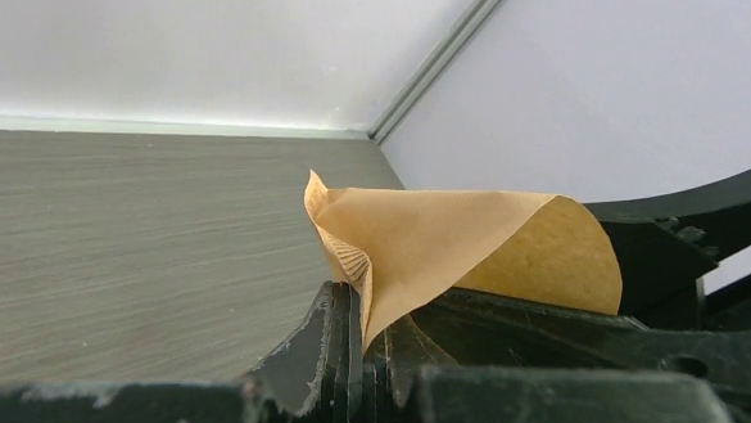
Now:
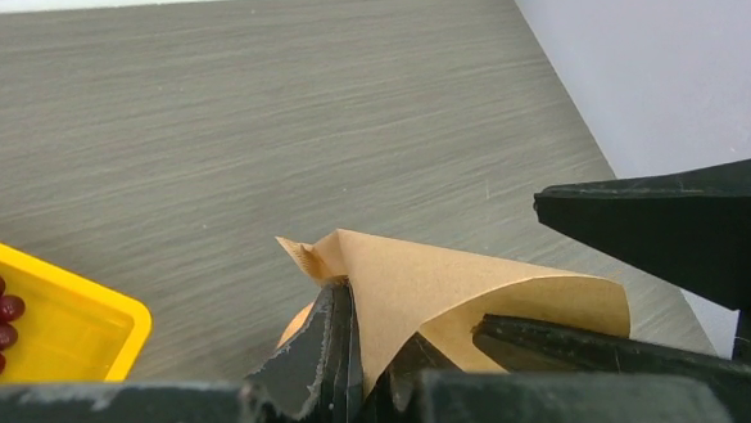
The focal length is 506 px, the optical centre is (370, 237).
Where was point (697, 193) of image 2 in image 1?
moved
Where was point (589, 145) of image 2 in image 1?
hidden
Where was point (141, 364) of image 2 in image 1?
out of view
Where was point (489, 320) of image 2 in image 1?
moved
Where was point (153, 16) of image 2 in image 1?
[48, 141]
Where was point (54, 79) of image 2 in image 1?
out of view
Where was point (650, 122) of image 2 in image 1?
hidden
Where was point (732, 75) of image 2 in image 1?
hidden
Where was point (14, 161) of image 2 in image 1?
out of view
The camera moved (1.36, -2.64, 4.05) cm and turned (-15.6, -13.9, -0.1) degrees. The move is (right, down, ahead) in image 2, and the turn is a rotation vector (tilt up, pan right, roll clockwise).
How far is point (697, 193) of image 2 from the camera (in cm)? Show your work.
In image 1: it moved, so can't triangulate
Depth ≈ 14.2 cm
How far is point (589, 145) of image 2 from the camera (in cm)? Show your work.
In image 1: hidden, so can't triangulate
Depth ≈ 74.1 cm
